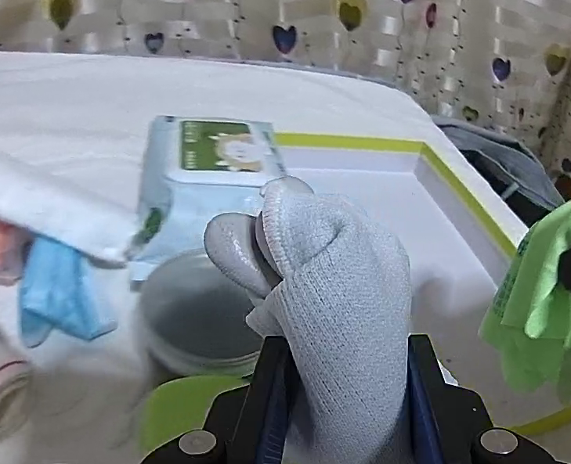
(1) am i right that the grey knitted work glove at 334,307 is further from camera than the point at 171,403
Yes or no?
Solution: No.
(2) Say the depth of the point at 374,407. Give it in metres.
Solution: 0.097 m.
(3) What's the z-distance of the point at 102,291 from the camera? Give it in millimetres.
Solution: 267 mm.
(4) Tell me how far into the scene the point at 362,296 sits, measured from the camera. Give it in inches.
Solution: 4.0 in.
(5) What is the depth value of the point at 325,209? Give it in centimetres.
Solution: 11.5 cm.
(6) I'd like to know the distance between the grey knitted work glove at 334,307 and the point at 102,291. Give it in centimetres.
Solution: 20.5 cm.
